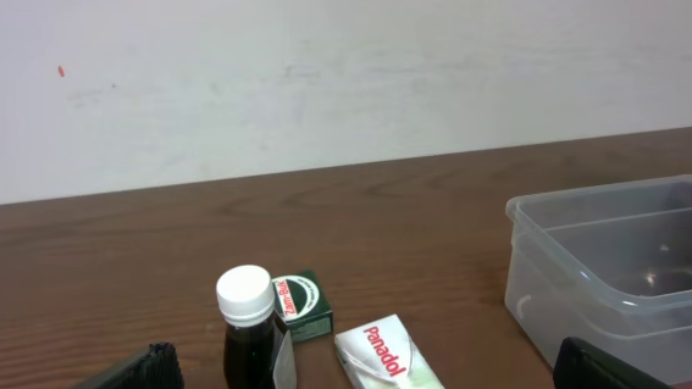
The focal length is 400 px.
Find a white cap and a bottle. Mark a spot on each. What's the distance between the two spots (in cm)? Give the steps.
White cap: at (245, 288), depth ≈ 20.7 cm
Bottle: at (259, 364), depth ≈ 21.9 cm
Gap in the image plane ≈ 4.4 cm
Depth gap = 21.9 - 20.7 = 1.2 cm
Straight-line distance = √(gap in the image plane² + depth gap²) = √(4.4² + 1.2²) = 4.6 cm
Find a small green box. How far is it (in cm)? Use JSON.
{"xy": [304, 311], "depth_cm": 31.3}
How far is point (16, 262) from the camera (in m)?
0.423
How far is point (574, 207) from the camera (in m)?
0.316
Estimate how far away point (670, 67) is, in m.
0.677
